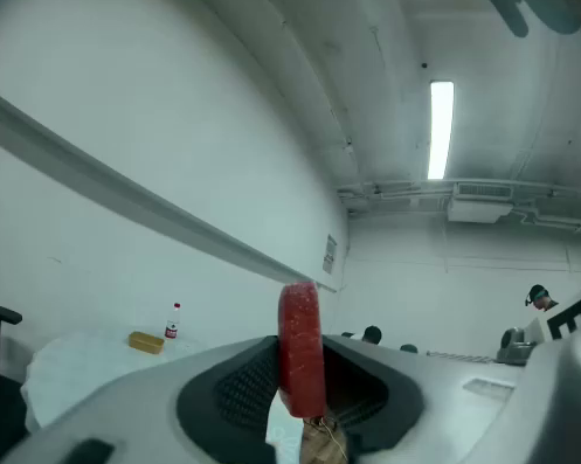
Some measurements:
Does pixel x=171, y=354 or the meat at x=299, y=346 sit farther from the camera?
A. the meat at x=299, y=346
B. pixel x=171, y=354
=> B
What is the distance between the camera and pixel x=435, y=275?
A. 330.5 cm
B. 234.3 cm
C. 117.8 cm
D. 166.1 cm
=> B
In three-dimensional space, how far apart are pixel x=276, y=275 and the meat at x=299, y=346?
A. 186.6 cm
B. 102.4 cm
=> A
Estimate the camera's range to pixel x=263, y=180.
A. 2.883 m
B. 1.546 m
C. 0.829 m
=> B
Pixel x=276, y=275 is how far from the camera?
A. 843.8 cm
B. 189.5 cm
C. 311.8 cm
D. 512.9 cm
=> B
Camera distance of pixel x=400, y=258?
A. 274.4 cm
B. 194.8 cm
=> A
